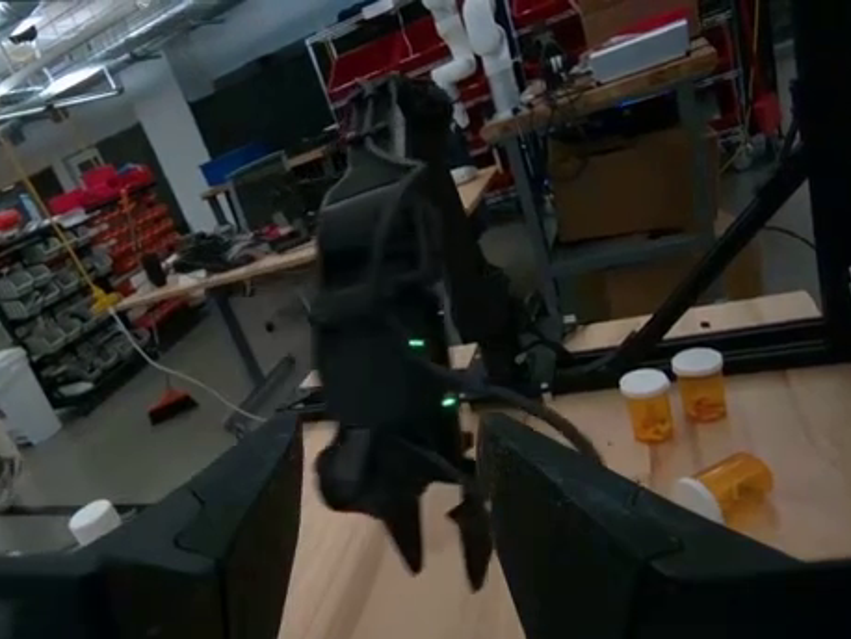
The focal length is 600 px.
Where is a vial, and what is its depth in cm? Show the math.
Location: (643, 383)
Edges: (643, 370), (648, 442)
Apparent size = sqrt((648 - 643)^2 + (442 - 370)^2) = 72 px
Actual size ≈ 7.6 cm
Distance from the camera = focal length * actual size / apparent size = 600 * 7.6 / 72 = 63.3 cm
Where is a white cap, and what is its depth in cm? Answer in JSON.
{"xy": [697, 363], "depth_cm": 61.8}
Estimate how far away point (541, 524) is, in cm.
8.1
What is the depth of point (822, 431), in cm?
55.6
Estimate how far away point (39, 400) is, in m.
3.76
